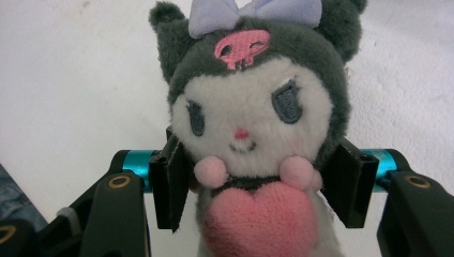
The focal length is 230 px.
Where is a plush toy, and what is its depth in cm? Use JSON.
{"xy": [253, 58], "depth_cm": 7.1}
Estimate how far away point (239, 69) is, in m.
0.07
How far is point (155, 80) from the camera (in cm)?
19.3
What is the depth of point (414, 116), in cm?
14.3
